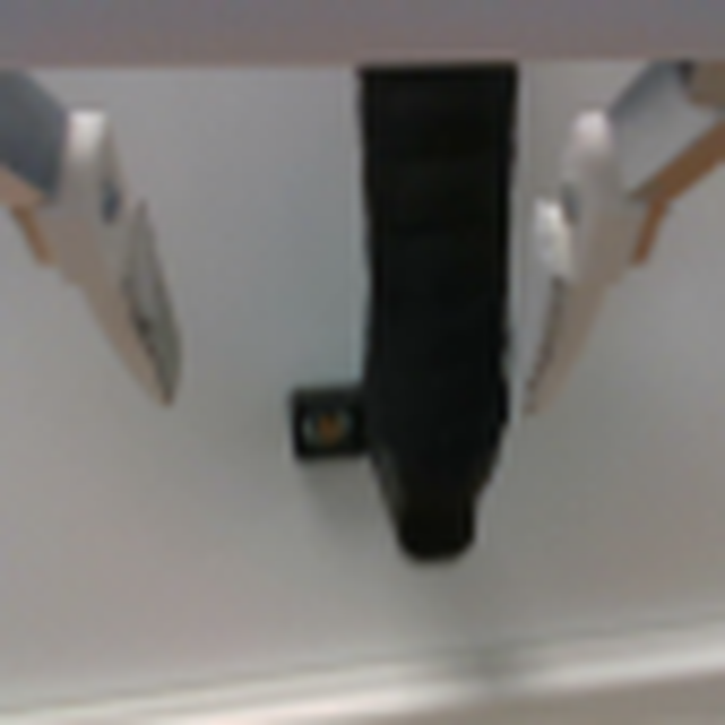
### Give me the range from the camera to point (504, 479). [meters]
It's about 0.273 meters away.

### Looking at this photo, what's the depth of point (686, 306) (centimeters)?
Roughly 25.9 centimeters.

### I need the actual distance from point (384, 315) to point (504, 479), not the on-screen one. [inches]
Somewhere around 4.8 inches.

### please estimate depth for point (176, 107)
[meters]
Depth: 0.228 meters.

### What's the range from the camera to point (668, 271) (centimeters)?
I'd estimate 25.5 centimeters.

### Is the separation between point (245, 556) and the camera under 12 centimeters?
no

